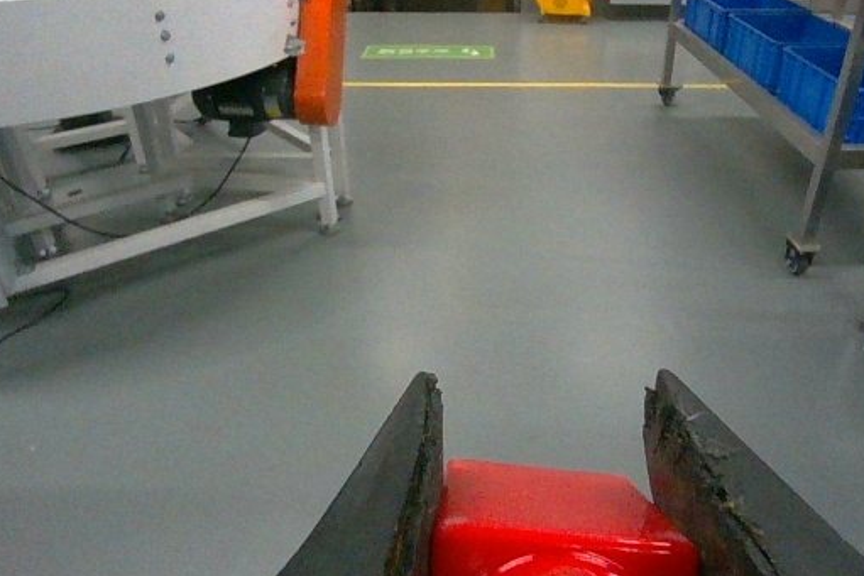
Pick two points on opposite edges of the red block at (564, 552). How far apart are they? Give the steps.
Physical size ~ 3.0 cm
Edges: (433, 546), (697, 559)
Apparent size = sqrt((697 - 433)**2 + (559 - 546)**2) = 264 px
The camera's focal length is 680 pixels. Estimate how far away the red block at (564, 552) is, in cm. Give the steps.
Depth = focal length * physical size / apparent size = 680 * 3.0 / 264 = 7.7 cm
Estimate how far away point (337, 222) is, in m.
2.226
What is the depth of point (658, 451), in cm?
9.2
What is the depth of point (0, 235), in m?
1.578
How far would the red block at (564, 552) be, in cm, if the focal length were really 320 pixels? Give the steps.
Depth = focal length * physical size / apparent size = 320 * 3.0 / 264 = 3.6 cm
